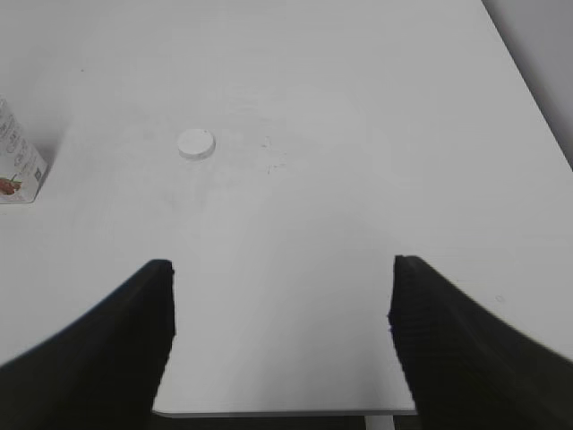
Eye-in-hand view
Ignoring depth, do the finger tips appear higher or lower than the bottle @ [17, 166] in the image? The finger tips are lower in the image.
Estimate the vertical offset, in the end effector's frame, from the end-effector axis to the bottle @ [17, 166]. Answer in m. Go 0.069 metres down.
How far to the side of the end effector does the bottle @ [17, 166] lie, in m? Probably 0.241 metres left.
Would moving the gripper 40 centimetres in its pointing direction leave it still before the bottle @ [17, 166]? No
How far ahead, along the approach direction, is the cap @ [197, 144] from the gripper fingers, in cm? Approx. 35.9 centimetres.
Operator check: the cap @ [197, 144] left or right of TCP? The cap @ [197, 144]? left.
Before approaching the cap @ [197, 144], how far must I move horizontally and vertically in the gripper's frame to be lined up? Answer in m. Move 0.087 metres left and 0.070 metres down.
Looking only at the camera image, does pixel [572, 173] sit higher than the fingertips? Yes.
